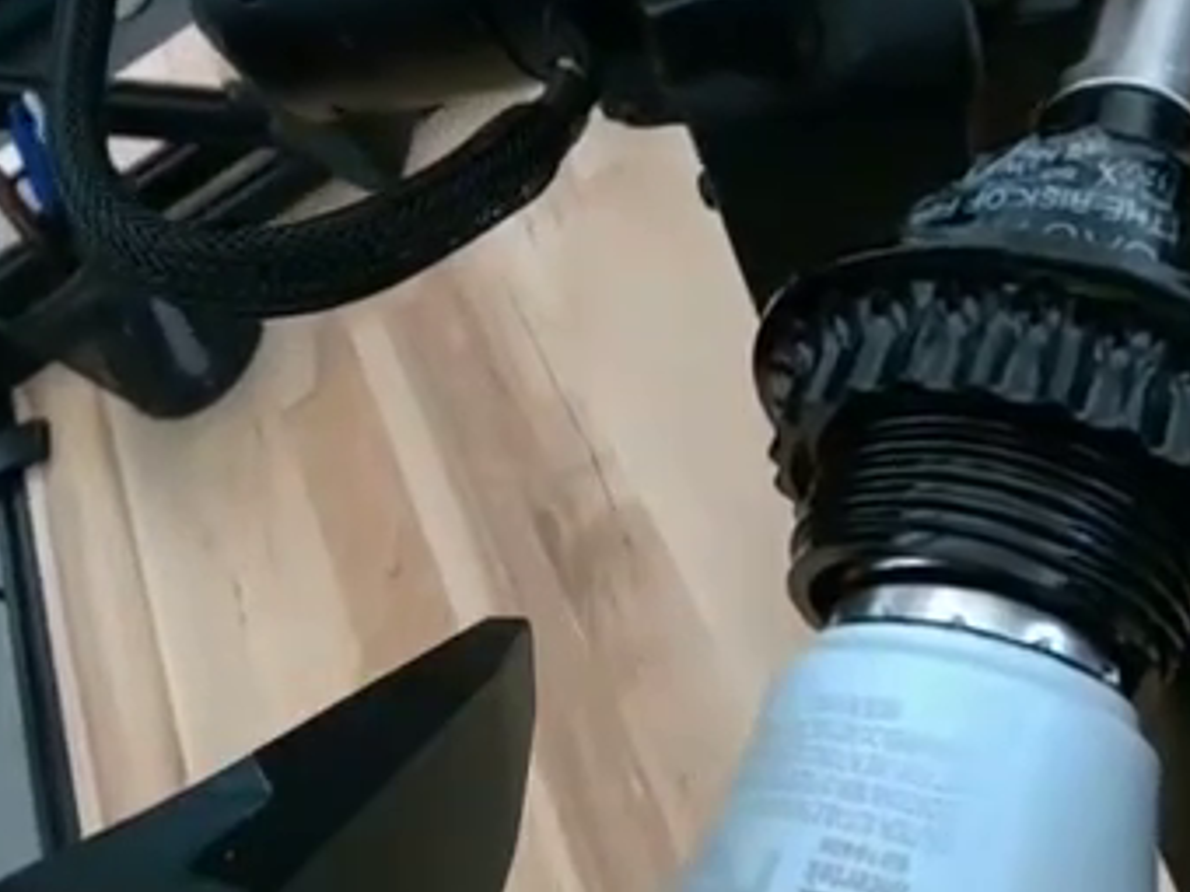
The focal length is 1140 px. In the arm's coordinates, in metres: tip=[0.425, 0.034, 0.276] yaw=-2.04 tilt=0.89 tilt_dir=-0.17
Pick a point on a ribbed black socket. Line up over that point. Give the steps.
Ribbed black socket: at (1058, 425)
Spot straight below the gripper: (839, 654)
Offset right in the image: about 0.024 m
Offset up in the image: about 0.011 m
Image right, in the arm's axes = (cos(yaw), sin(yaw)) = (cos(-2.04), sin(-2.04)) = (-0.452, -0.892)
Image up, in the arm's axes = (-sin(yaw), cos(yaw)) = (0.892, -0.452)
Move = offset right * image right + offset up * image up = 0.024 * (-0.452, -0.892) + 0.011 * (0.892, -0.452) = (-0.001, -0.026) m
Goal = tip + move = (0.425, 0.034) + (-0.001, -0.026) = (0.424, 0.008) m
Length of the move = sqrt((-0.001)^2 + (-0.026)^2) = 0.026 m
Lined up already (within 0.02 m)? 0.026 >= 0.02, so no
